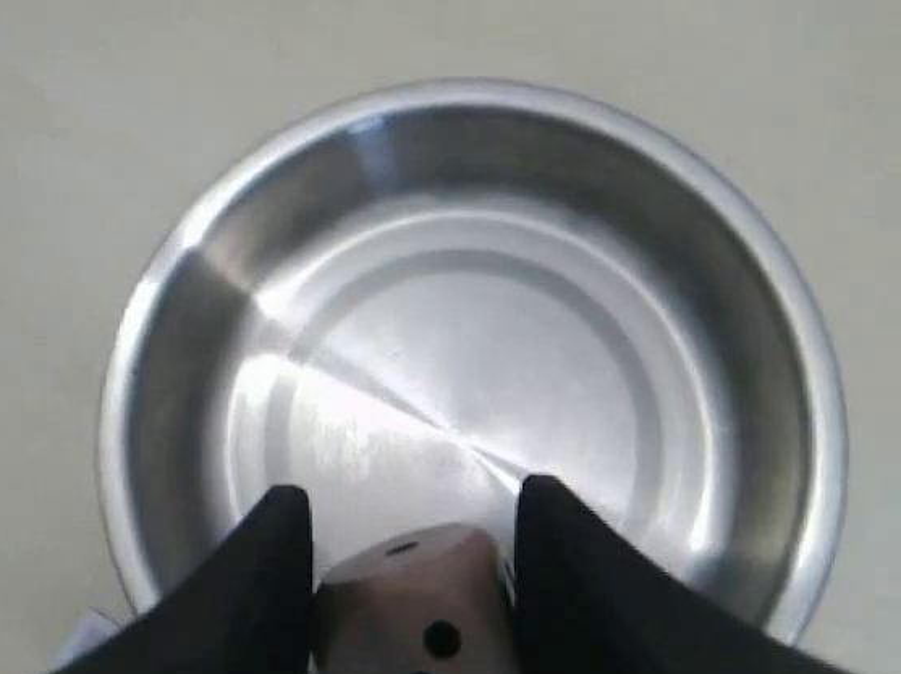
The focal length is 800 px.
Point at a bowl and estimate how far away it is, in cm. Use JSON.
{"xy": [460, 288], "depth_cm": 24.2}
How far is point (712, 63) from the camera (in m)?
0.248
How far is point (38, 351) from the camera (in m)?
0.259
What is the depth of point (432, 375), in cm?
23.8
